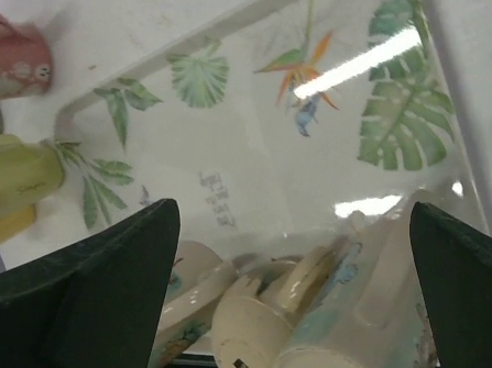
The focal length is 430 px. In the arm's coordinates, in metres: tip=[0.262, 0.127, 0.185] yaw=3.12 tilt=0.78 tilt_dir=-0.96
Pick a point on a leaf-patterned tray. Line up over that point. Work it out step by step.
Leaf-patterned tray: at (301, 112)
Spot straight below the gripper: (430, 121)
Offset right in the image ≈ -0.103 m
Offset up in the image ≈ -0.002 m
Image right, in the arm's axes = (cos(yaw), sin(yaw)) = (cos(3.12), sin(3.12)) = (-1.000, 0.022)
Image up, in the arm's axes = (-sin(yaw), cos(yaw)) = (-0.022, -1.000)
Move = offset right * image right + offset up * image up = -0.103 * (-1.000, 0.022) + (-0.002) * (-0.022, -1.000) = (0.103, 0.000) m
New position = tip + move = (0.262, 0.127) + (0.103, 0.000) = (0.365, 0.127) m
Distance to move = sqrt(0.103^2 + 0.000^2) = 0.103 m
Already lined up (within 0.02 m)? 0.103 >= 0.02, so no
